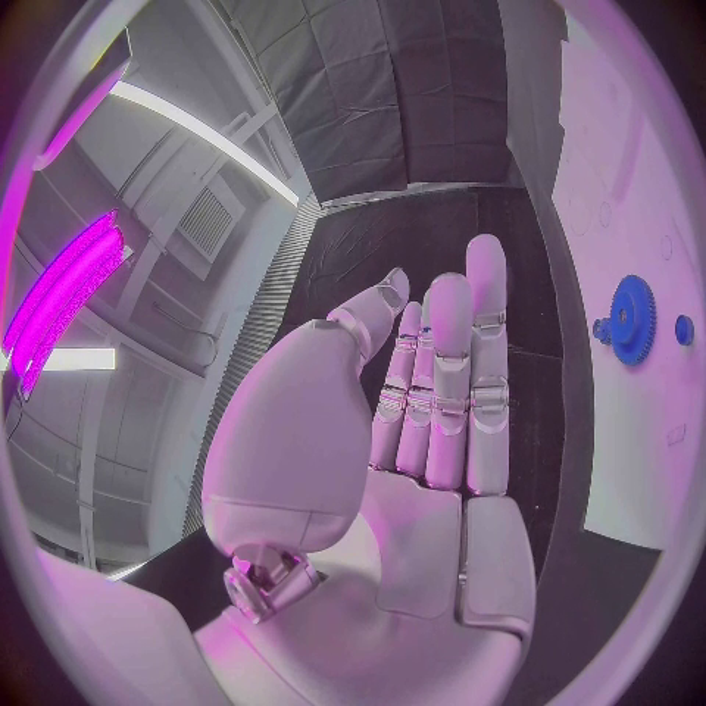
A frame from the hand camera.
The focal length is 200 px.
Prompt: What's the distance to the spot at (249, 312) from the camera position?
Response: 144.1 centimeters

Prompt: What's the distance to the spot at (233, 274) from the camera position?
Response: 155.0 centimeters

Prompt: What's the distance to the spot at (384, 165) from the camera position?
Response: 92.1 centimeters

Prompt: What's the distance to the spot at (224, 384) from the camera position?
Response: 131.7 centimeters

